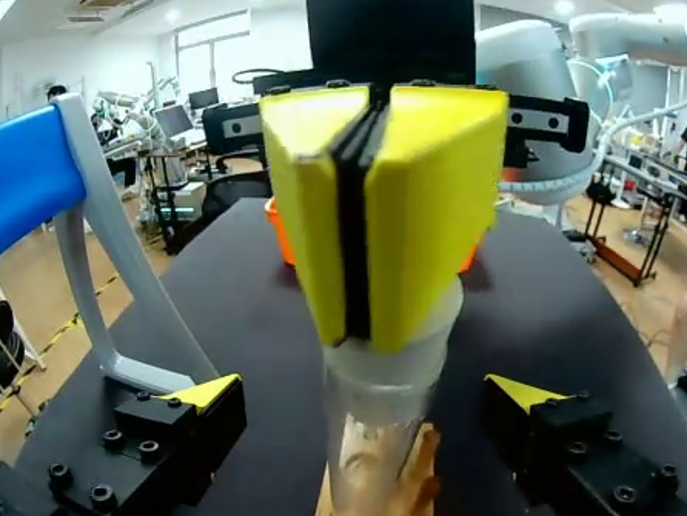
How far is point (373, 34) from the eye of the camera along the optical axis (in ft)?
0.359

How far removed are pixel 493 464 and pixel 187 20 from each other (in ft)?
20.640

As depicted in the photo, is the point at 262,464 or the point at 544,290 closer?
the point at 262,464

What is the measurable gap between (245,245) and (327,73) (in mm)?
433

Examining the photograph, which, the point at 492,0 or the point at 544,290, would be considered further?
the point at 492,0

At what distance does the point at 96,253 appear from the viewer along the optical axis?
2128mm

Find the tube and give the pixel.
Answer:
[378, 416]

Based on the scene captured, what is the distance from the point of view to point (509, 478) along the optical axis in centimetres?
18.7

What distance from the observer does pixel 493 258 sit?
0.471 m

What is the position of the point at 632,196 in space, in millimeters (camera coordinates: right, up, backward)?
(3817, 839, -3026)

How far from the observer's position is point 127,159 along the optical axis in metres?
3.413

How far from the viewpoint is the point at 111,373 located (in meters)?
0.268

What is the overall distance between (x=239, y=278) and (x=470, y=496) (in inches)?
14.95

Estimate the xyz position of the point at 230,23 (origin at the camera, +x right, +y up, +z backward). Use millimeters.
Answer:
(-2001, 4006, -4309)

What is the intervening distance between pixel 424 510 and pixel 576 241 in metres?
2.415

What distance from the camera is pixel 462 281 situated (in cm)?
42.2

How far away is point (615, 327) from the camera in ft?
1.025
